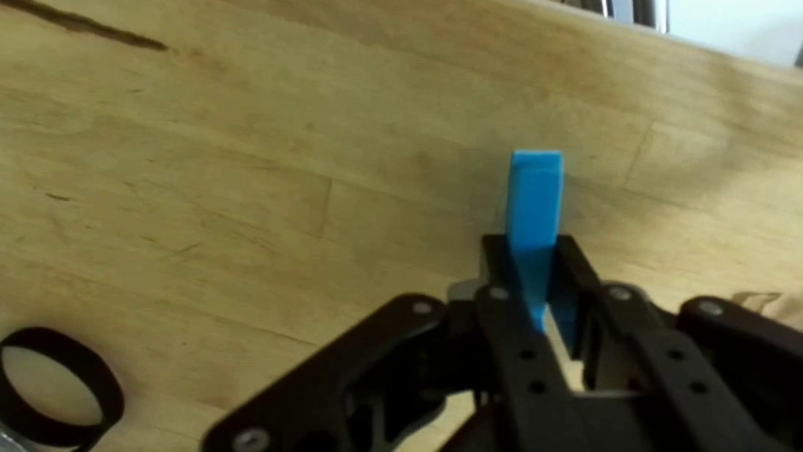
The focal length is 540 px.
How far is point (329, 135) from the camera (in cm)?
17.3
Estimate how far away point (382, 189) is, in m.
0.178
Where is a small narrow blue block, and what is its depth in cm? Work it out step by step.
Location: (534, 202)
Edges: (506, 237), (556, 241)
Size in pixels = √((556 − 506)² + (241 − 237)²) = 50 px
True size ≈ 1.4 cm
Distance from the camera = focal length × true size / size in pixels = 540 × 1.4 / 50 = 15.1 cm
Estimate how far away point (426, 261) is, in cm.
18.6
